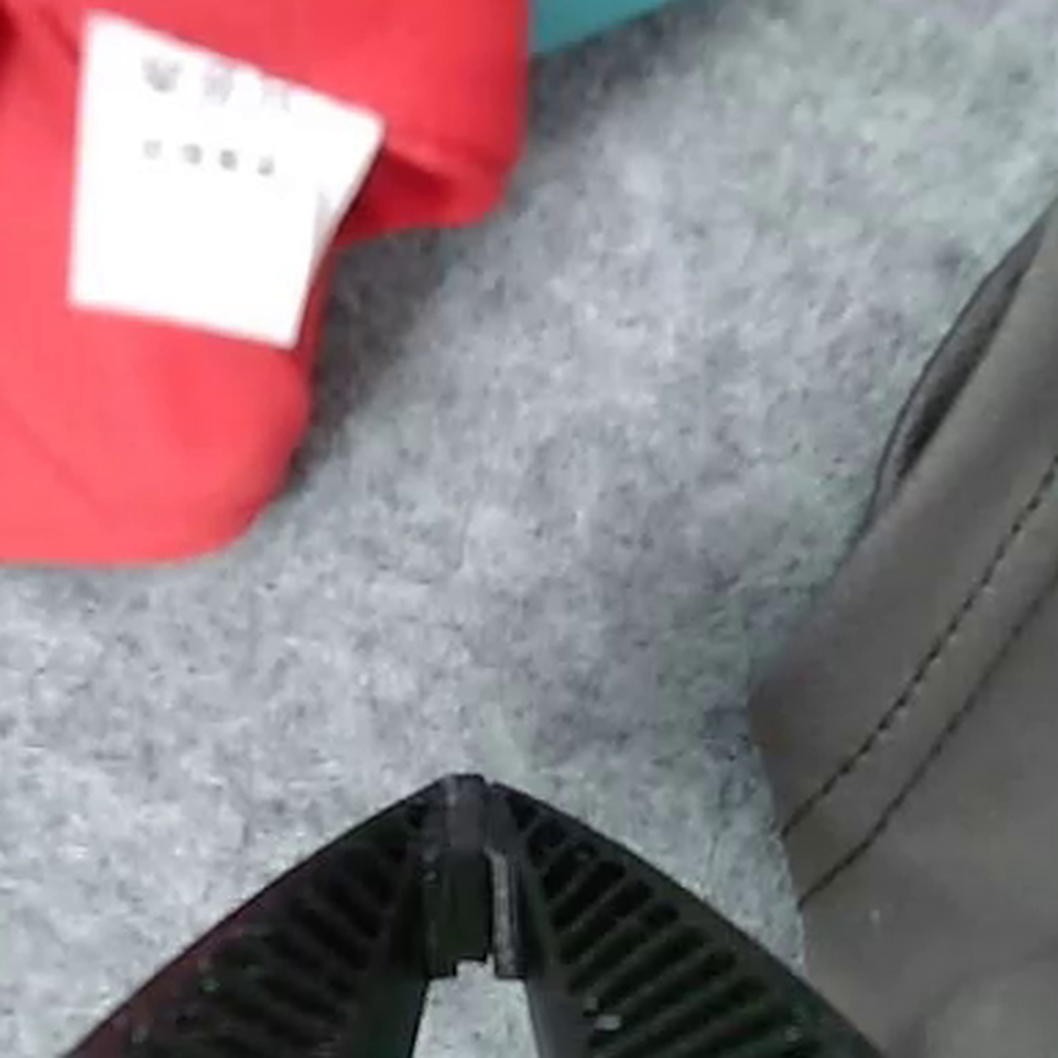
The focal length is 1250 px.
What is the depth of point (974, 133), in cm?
11.0
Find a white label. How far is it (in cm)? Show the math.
Pixel: (221, 171)
Edges: (77, 154), (328, 244)
Size in pixels = sqrt((328 - 77)^2 + (244 - 154)^2) = 267 px
True size ≈ 1.6 cm
Distance = focal length * true size / size in pixels = 1250 * 1.6 / 267 = 7.5 cm
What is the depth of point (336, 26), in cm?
7.3
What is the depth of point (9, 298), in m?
0.098
